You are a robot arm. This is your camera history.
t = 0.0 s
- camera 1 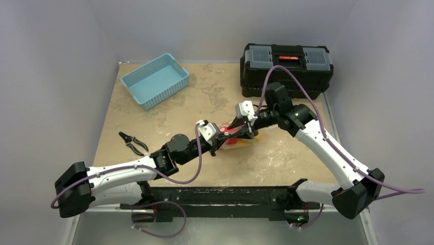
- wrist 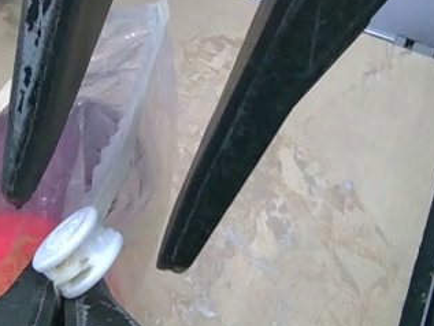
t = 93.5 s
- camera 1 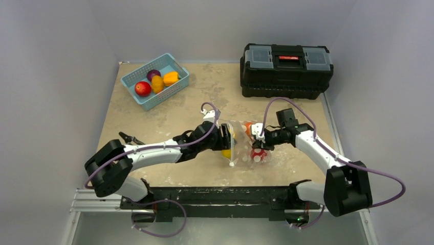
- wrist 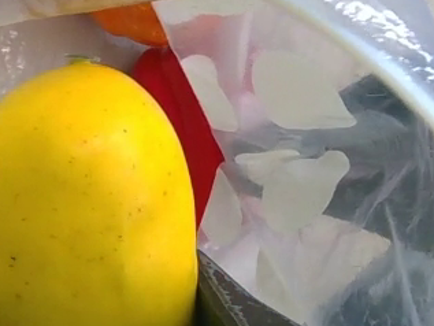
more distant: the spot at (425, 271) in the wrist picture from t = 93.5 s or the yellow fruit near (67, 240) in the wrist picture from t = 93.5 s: spot at (425, 271) in the wrist picture from t = 93.5 s
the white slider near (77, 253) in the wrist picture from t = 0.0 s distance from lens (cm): 11.0
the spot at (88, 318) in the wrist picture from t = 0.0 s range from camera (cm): 9.3
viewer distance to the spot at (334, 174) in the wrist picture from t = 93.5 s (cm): 20.5
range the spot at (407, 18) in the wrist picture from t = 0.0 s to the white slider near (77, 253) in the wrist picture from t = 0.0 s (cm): 64.3
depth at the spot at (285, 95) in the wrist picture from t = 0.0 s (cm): 9.8
